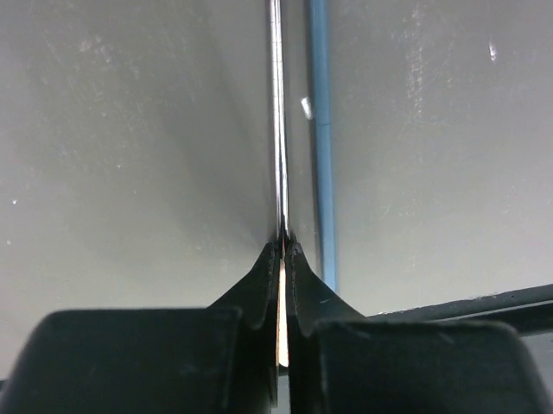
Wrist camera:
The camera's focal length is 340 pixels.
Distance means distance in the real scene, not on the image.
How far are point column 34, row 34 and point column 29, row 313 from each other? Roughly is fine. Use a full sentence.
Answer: The Euclidean distance from point column 34, row 34 to point column 29, row 313 measures 14 cm.
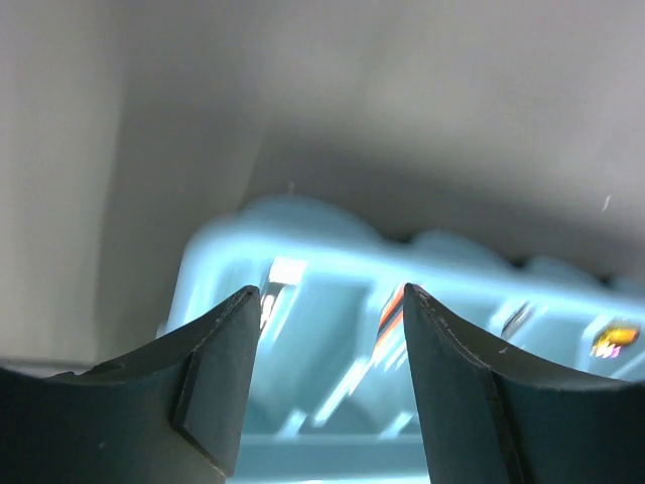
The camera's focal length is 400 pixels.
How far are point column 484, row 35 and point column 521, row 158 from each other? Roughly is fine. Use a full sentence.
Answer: The Euclidean distance from point column 484, row 35 to point column 521, row 158 measures 10 cm.
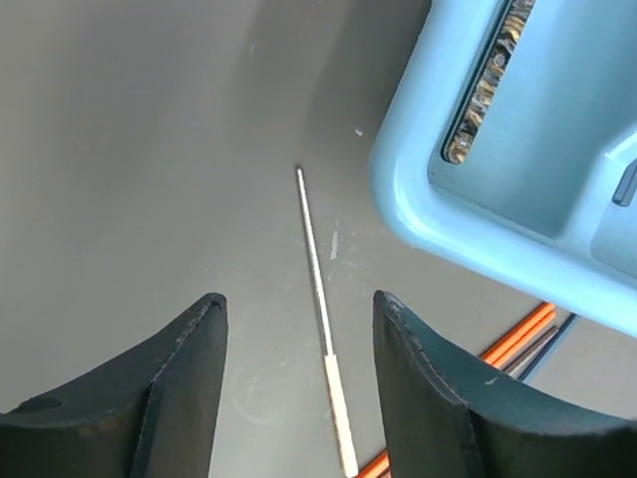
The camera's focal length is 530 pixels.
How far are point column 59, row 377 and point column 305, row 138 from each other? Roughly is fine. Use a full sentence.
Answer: The Euclidean distance from point column 59, row 377 to point column 305, row 138 measures 17 cm.
